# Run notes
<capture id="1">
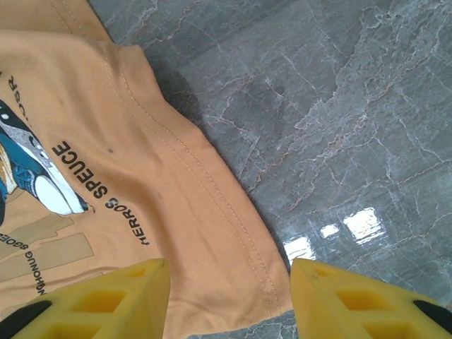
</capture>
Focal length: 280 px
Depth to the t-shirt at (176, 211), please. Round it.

About 17 centimeters.

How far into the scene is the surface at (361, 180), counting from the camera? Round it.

About 16 centimeters.

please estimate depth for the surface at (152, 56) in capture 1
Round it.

About 15 centimeters.

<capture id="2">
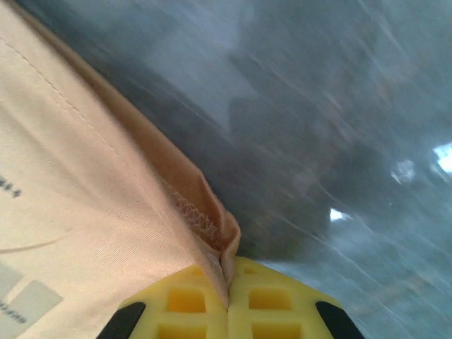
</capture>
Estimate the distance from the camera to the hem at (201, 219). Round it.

About 9 centimeters.

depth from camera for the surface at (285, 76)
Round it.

About 7 centimeters.

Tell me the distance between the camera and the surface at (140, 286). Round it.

About 11 centimeters.

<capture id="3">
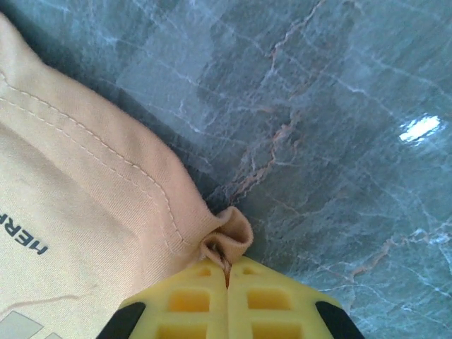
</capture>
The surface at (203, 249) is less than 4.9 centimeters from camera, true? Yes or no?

No.

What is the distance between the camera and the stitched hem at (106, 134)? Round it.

About 8 centimeters.

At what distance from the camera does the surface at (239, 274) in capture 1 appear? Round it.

About 17 centimeters.

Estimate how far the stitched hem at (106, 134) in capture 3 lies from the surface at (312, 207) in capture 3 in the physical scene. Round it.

About 6 centimeters.

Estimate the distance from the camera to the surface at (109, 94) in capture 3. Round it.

About 8 centimeters.

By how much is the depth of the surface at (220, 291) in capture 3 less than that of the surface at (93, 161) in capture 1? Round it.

8 centimeters.

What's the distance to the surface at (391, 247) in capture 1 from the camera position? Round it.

About 16 centimeters.

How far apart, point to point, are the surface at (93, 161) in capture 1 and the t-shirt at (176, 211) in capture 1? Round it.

About 6 centimeters.

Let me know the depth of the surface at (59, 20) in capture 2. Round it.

About 8 centimeters.

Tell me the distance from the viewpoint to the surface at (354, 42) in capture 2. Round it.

About 6 centimeters.

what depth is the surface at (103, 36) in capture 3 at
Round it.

About 7 centimeters.

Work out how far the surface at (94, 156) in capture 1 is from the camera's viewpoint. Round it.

About 15 centimeters.

